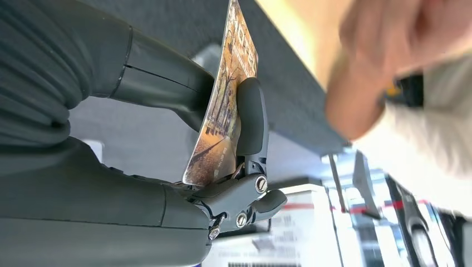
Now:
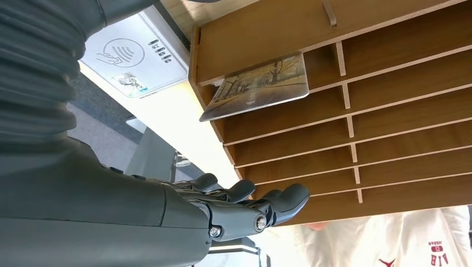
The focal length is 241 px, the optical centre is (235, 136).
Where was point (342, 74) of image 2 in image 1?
out of view
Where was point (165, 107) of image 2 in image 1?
out of view
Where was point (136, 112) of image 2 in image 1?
out of view
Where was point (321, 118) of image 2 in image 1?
out of view
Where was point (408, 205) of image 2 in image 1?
out of view
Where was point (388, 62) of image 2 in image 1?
out of view
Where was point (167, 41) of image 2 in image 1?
out of view
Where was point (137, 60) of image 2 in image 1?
out of view
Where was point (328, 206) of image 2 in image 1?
out of view
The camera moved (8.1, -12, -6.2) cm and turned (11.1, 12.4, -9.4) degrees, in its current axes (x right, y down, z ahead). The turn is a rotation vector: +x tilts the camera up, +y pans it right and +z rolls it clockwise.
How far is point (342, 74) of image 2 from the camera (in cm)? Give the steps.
Same point in image 1: out of view, so can't triangulate
Depth ≈ 15.9 cm
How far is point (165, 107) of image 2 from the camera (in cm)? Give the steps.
Same point in image 1: out of view, so can't triangulate
Depth ≈ 29.9 cm
